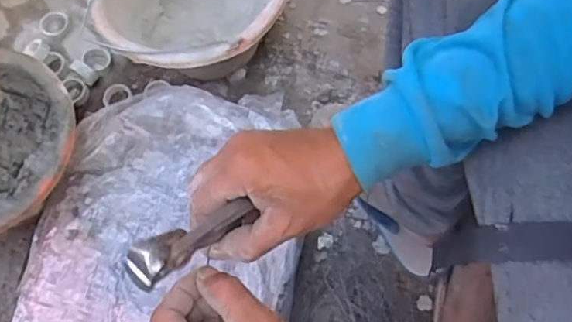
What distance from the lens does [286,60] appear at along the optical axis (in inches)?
34.81

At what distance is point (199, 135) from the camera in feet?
2.533

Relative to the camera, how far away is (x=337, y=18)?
904mm

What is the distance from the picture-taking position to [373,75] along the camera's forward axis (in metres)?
0.863

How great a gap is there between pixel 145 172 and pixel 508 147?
0.503m

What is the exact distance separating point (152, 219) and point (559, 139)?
1.712 feet

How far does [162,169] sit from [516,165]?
19.39 inches

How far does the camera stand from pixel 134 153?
78.1 centimetres

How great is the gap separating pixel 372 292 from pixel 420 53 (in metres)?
0.459

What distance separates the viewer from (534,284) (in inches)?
15.62

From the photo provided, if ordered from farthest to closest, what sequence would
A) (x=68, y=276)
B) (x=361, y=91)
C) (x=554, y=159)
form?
(x=361, y=91)
(x=68, y=276)
(x=554, y=159)

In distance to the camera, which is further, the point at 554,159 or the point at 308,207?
the point at 554,159

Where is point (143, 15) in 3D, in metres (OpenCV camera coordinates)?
(-0.210, -0.218, 0.845)

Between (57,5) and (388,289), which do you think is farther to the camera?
(57,5)

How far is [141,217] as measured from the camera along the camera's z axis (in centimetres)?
76.6

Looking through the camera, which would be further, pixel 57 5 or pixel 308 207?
pixel 57 5

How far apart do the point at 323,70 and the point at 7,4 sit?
0.531m

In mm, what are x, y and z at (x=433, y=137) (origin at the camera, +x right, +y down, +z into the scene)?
(98, -16, 371)

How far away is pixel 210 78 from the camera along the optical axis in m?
0.875

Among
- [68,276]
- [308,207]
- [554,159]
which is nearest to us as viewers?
[308,207]

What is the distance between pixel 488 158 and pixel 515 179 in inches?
1.01

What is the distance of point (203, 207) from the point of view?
37.6 cm

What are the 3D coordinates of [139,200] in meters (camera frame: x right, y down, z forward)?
(-0.189, 0.049, 0.771)
